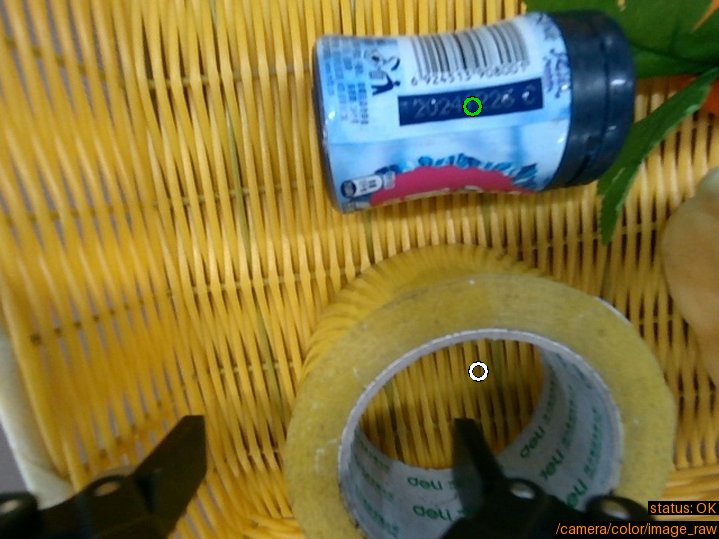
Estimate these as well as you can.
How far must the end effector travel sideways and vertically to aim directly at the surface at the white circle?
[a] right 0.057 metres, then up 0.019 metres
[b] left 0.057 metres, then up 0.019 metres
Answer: a
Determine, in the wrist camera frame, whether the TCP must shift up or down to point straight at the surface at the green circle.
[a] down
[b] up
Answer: b
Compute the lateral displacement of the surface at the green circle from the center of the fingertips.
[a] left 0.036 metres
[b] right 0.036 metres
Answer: b
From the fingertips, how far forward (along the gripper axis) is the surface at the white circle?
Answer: 0.011 metres
